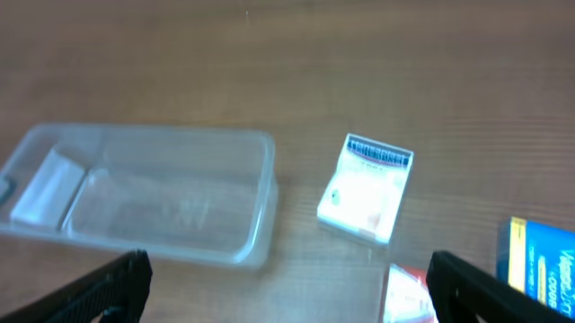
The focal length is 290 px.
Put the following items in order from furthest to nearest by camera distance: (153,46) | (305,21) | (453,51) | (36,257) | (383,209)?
(153,46), (305,21), (453,51), (36,257), (383,209)

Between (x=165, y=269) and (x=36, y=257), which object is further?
(x=36, y=257)

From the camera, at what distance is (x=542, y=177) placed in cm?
33.1

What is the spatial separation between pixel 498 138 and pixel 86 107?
25.28 inches

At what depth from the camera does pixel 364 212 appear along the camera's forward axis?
0.31 metres

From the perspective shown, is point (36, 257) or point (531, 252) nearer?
point (531, 252)

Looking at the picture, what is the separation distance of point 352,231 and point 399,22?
1.226 feet

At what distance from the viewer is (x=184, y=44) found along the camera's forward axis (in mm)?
555

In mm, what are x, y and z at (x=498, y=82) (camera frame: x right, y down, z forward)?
(297, -109, 402)

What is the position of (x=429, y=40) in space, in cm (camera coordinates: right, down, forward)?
(22.9, -19.0, 46.0)

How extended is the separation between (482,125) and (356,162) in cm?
18.6

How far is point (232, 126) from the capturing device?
0.44m

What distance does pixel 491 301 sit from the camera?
65 mm

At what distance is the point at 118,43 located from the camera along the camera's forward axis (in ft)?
1.95

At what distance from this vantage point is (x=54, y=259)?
37.9 cm

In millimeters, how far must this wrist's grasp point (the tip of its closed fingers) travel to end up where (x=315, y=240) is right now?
254

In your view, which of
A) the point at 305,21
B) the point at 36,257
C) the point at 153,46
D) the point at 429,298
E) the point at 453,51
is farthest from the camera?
the point at 153,46

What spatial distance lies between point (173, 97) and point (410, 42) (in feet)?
1.30

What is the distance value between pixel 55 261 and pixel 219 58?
0.39 m

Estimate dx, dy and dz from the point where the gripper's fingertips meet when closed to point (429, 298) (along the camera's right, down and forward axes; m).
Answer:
(0.133, 0.093, 0.172)

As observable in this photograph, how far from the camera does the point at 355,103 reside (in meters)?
0.42

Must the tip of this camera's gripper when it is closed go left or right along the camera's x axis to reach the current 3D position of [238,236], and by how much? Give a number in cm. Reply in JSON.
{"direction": "left", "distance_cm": 5.6}

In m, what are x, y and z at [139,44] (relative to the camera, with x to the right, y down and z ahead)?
(-0.291, -0.233, 0.580)

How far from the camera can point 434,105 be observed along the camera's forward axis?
0.40 meters

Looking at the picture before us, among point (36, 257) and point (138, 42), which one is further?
point (138, 42)

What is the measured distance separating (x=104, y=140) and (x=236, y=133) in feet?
0.64

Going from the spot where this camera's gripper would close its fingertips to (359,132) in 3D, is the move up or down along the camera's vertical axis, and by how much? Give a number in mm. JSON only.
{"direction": "up", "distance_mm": 73}
